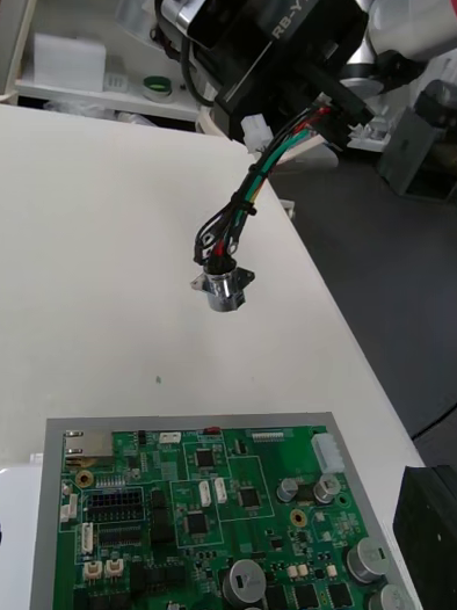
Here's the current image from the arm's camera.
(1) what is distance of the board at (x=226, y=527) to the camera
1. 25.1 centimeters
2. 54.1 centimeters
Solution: 1
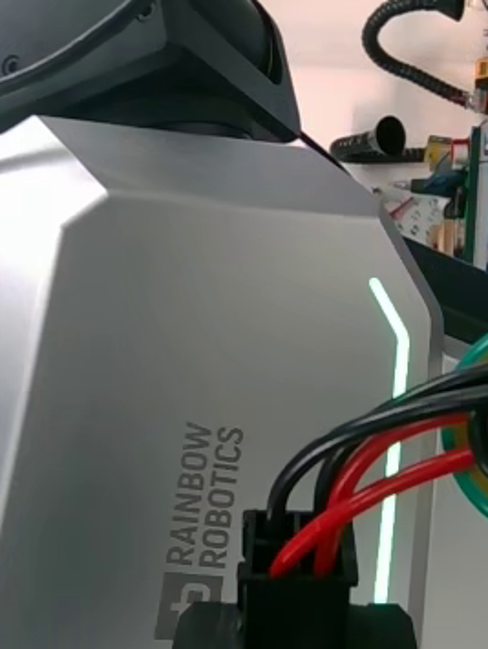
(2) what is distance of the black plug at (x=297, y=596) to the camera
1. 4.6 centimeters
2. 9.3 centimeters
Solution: 2
